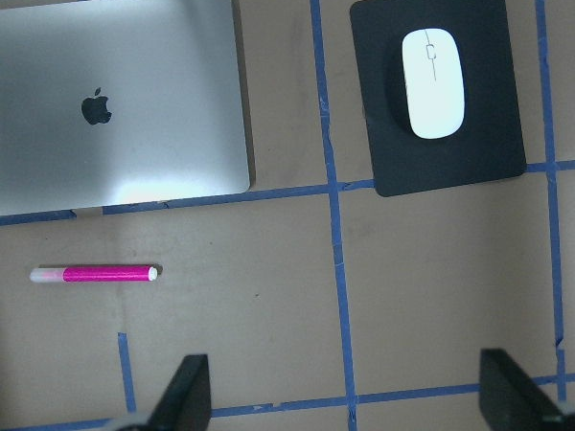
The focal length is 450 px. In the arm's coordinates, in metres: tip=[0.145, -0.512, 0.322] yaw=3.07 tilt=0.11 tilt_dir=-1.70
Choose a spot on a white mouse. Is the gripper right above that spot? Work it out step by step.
White mouse: at (431, 59)
Where the gripper would land: (319, 252)
Error right in the picture ≈ 0.117 m
Error up in the picture ≈ 0.197 m
Picture right, in the arm's axes = (cos(yaw), sin(yaw)) = (cos(3.07), sin(3.07)) = (-0.997, 0.072)
Picture up, in the arm's axes = (-sin(yaw), cos(yaw)) = (-0.072, -0.997)
Move = error right × picture right + error up × picture up = 0.117 × (-0.997, 0.072) + 0.197 × (-0.072, -0.997) = (-0.131, -0.188) m
New position = tip + move = (0.145, -0.512) + (-0.131, -0.188) = (0.014, -0.700) m
Distance to move = √((-0.131)² + (-0.188)²) = 0.229 m
Lined up (within 0.02 m)? 0.229 ≥ 0.02, so no
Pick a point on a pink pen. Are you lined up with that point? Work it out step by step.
Pink pen: at (130, 272)
Where the gripper would land: (319, 252)
Error right in the picture ≈ -0.203 m
Error up in the picture ≈ -0.017 m
Picture right, in the arm's axes = (cos(yaw), sin(yaw)) = (cos(3.07), sin(3.07)) = (-0.997, 0.072)
Picture up, in the arm's axes = (-sin(yaw), cos(yaw)) = (-0.072, -0.997)
Move = error right × picture right + error up × picture up = -0.203 × (-0.997, 0.072) + (-0.017) × (-0.072, -0.997) = (0.204, 0.002) m
New position = tip + move = (0.145, -0.512) + (0.204, 0.002) = (0.349, -0.510) m
Distance to move = √(0.204² + 0.002²) = 0.204 m
Lined up (within 0.02 m)? 0.204 ≥ 0.02, so no
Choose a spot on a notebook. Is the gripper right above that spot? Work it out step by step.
Notebook: at (122, 105)
Where the gripper would land: (319, 252)
Error right in the picture ≈ -0.205 m
Error up in the picture ≈ 0.162 m
Picture right, in the arm's axes = (cos(yaw), sin(yaw)) = (cos(3.07), sin(3.07)) = (-0.997, 0.072)
Picture up, in the arm's axes = (-sin(yaw), cos(yaw)) = (-0.072, -0.997)
Move = error right × picture right + error up × picture up = -0.205 × (-0.997, 0.072) + 0.162 × (-0.072, -0.997) = (0.193, -0.176) m
New position = tip + move = (0.145, -0.512) + (0.193, -0.176) = (0.338, -0.688) m
Distance to move = √(0.193² + (-0.176)²) = 0.261 m
Lined up (within 0.02 m)? 0.261 ≥ 0.02, so no
